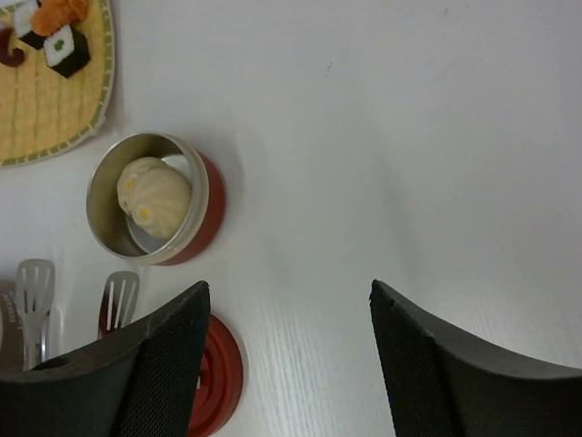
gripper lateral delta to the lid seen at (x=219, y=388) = 6cm left
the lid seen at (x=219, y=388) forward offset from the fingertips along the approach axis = 3cm
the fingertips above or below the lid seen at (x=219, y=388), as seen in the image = above
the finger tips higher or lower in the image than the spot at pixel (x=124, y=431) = higher
